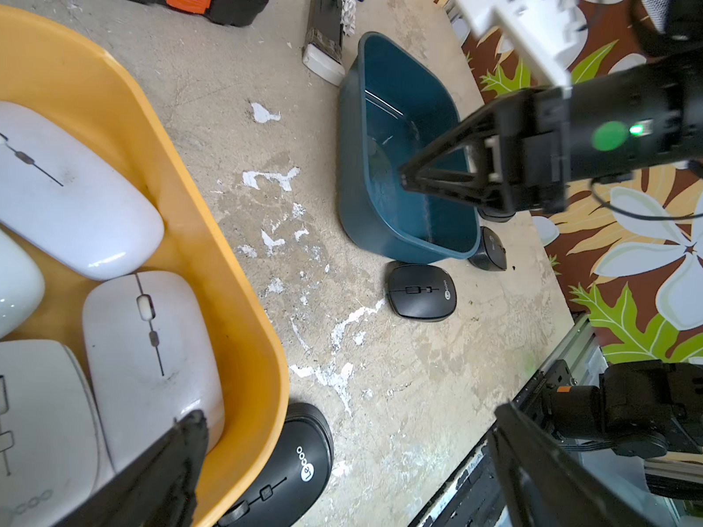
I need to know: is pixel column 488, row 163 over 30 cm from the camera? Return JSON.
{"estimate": false}
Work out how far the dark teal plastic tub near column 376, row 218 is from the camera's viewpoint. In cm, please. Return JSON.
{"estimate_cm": 25.4}
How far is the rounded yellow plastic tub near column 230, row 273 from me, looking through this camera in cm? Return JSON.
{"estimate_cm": 16.8}
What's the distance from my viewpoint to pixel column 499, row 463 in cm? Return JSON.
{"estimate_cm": 9.7}
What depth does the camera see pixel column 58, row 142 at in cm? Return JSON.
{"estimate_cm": 16.9}
